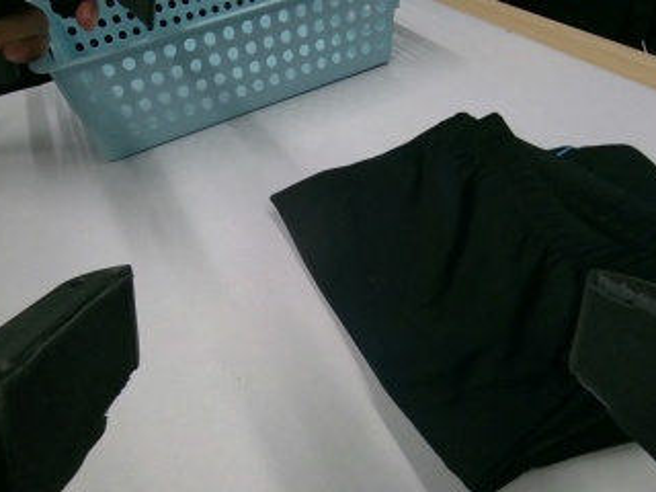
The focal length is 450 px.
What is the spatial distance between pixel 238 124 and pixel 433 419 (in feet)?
0.918

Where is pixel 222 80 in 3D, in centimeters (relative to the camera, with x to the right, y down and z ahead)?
(-8.3, -13.0, 34.6)

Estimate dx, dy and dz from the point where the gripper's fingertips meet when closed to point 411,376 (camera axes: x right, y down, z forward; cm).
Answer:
(3.2, 5.0, 8.1)

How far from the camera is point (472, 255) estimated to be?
0.764 ft

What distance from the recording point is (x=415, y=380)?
0.191 metres

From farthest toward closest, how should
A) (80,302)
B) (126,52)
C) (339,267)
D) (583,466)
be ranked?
(126,52) > (339,267) > (583,466) > (80,302)

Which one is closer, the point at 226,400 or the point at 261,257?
the point at 226,400

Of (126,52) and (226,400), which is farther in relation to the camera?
(126,52)

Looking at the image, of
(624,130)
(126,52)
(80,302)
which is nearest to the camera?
(80,302)

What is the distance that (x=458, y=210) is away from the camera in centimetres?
25.5

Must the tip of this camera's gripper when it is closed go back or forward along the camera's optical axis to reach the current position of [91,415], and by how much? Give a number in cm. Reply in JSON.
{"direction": "back", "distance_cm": 4.6}

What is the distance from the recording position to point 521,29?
49.5cm

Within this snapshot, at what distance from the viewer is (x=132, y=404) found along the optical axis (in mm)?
205

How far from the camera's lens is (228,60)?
33.7 centimetres

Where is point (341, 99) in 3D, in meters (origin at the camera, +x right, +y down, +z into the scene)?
(0.011, -0.126, 0.382)

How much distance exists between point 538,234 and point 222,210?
19.0cm

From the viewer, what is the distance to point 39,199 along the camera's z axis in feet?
1.041

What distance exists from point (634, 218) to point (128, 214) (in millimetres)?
299

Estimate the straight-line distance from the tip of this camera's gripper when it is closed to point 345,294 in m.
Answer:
0.121

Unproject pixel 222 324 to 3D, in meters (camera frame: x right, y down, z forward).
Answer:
(-0.056, 0.042, 0.234)

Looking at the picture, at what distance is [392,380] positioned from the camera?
19.5 cm

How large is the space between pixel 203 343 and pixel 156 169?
0.547ft

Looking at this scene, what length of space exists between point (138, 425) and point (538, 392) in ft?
0.557

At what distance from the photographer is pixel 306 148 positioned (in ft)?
1.108

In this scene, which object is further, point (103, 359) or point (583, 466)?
point (583, 466)

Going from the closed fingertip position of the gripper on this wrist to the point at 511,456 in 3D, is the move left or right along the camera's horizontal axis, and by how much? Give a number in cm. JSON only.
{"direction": "right", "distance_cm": 6.0}
